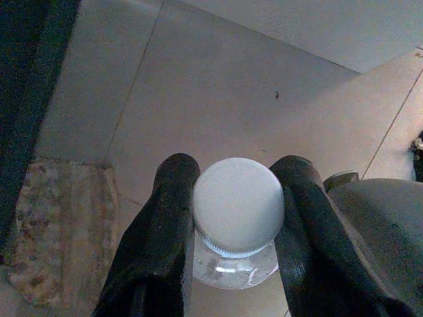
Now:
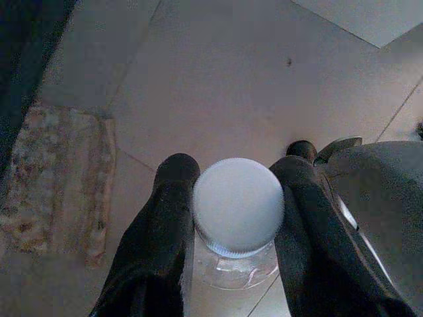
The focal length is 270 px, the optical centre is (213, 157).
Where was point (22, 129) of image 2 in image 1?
[24, 186]
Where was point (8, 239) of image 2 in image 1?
[21, 295]
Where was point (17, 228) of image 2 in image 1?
[29, 284]
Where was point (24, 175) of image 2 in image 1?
[30, 230]
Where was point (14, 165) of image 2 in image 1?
[19, 221]
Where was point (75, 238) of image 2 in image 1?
[87, 287]
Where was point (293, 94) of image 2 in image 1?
[284, 126]
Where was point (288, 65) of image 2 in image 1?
[276, 98]
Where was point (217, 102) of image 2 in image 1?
[211, 140]
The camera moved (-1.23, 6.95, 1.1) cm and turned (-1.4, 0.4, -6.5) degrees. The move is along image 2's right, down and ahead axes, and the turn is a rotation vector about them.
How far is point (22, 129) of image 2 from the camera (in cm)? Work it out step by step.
In image 1: (24, 186)
Lens distortion: small
Corrected for the turn = (24, 186) rotated by (1.4, -0.4, 6.5) degrees = (20, 158)
Shift in y = 158 − 129 = 29 px
Pixels from centre = 158 − 157 = 1 px
Depth = (focal length × move down − pixels from centre × move ahead) ÷ shift = (270 × 6.95 − 1 × 1.1) ÷ 29 = (1876.5 − 1.1) ÷ 29 = 1875.4 ÷ 29 = 64.7 cm
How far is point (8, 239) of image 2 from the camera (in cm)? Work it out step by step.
In image 1: (21, 295)
Lens distortion: small
Corrected for the turn = (21, 295) rotated by (1.4, -0.4, 6.5) degrees = (6, 265)
Shift in y = 265 − 239 = 26 px
Pixels from centre = 265 − 157 = 108 px
Depth = (focal length × move down − pixels from centre × move ahead) ÷ shift = (270 × 6.95 − 108 × 1.1) ÷ 26 = (1876.5 − 118.8) ÷ 26 = 1757.7 ÷ 26 = 67.6 cm
